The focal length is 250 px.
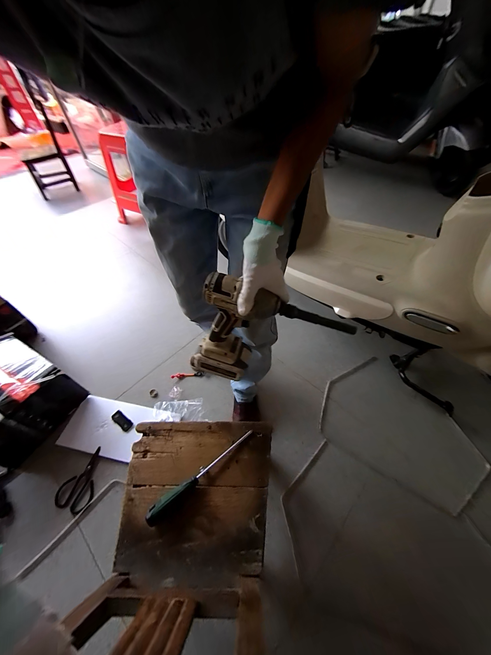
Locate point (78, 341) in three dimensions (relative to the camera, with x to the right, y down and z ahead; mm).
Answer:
(-1318, 112, 1935)

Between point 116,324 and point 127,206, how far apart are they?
3.402ft

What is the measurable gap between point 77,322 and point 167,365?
4.730 feet

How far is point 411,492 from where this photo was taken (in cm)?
70.9

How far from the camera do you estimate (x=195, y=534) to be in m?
0.463

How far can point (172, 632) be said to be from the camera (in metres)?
0.300

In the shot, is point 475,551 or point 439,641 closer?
point 439,641

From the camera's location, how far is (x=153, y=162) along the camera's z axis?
407 mm

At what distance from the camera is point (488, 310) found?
0.587m

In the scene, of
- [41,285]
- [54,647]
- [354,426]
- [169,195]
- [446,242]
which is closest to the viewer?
[54,647]

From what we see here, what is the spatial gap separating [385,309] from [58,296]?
2.247m

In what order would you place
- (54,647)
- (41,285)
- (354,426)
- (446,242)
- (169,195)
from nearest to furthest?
(54,647) < (169,195) < (446,242) < (354,426) < (41,285)

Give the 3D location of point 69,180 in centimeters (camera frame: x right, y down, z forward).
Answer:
(-146.7, -122.5, 203.9)

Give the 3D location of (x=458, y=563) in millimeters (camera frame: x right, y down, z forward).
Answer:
(527, 581, 605)

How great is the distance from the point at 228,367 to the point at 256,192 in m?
0.332

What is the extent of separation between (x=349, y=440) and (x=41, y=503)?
3.104 feet

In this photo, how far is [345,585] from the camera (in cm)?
61.0

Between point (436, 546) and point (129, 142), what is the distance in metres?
1.142

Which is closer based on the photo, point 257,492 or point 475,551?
point 257,492

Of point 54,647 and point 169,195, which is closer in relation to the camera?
point 54,647

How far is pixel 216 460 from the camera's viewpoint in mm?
540

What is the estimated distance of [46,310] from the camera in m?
1.825

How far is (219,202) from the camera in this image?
0.431 metres
